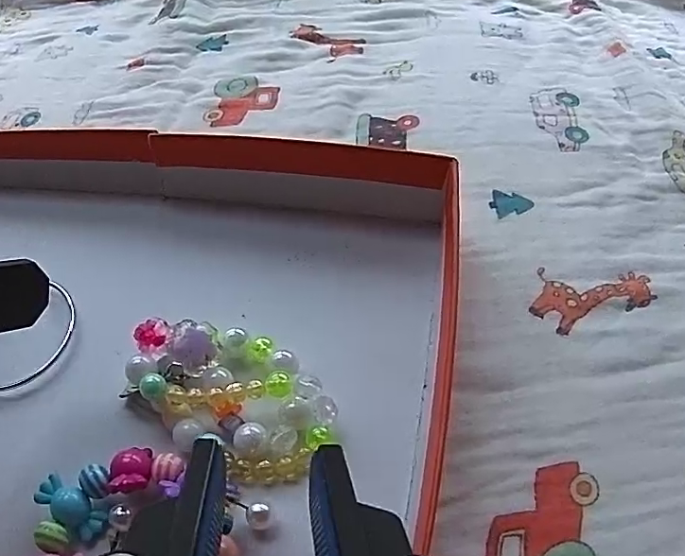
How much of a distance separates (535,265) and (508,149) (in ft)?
0.227

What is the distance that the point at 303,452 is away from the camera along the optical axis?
15.2 centimetres

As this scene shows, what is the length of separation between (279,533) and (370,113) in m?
0.194

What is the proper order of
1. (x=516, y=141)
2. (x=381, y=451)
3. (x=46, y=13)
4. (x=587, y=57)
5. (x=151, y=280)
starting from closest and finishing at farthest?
(x=381, y=451) < (x=151, y=280) < (x=516, y=141) < (x=587, y=57) < (x=46, y=13)

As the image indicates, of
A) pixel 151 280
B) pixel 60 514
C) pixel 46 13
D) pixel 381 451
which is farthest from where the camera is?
pixel 46 13

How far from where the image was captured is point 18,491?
144mm

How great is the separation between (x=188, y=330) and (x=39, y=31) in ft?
1.048

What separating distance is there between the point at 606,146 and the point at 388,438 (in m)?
0.183

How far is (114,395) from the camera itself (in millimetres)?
168

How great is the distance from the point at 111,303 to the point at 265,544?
0.102m

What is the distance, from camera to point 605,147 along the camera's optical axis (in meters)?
0.253

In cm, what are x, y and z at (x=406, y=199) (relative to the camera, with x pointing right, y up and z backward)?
(2.4, 2.9, -21.2)

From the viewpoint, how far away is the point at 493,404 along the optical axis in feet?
0.554

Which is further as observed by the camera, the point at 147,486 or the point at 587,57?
the point at 587,57

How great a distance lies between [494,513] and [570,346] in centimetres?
6.4

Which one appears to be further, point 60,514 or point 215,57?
point 215,57

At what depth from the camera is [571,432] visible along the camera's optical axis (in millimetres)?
162

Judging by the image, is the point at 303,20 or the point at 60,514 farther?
the point at 303,20

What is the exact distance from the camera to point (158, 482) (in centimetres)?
13.9

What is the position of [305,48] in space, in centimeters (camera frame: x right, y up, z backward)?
(-1.8, 12.9, -30.8)

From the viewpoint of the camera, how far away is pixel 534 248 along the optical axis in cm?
21.2

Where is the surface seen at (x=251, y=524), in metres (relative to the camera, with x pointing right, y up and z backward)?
(-0.023, -0.065, -0.141)

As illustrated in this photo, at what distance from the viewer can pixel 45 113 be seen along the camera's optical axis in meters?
0.280
